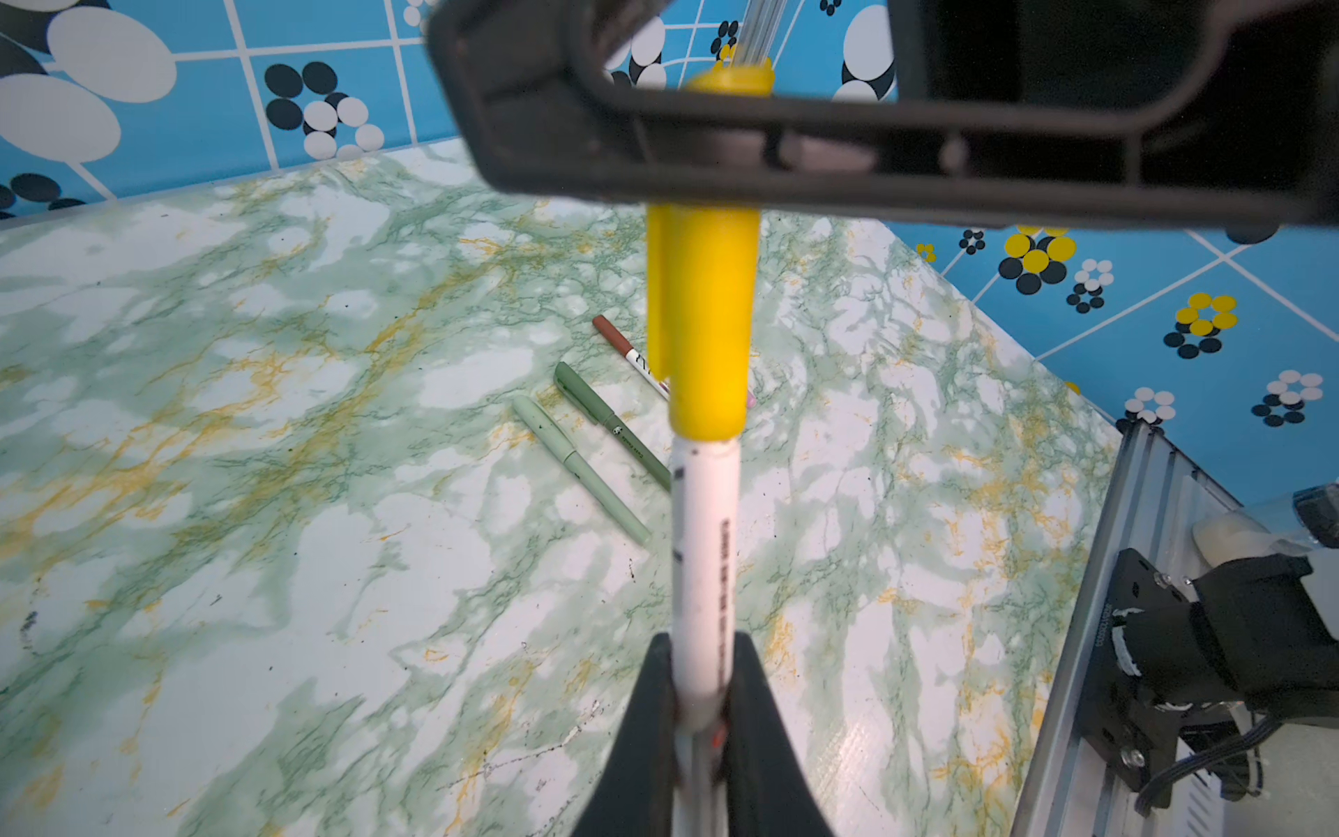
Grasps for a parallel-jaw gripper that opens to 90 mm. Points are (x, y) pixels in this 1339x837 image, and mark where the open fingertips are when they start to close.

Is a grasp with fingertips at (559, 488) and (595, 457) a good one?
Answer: Yes

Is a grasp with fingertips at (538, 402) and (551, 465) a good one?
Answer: No

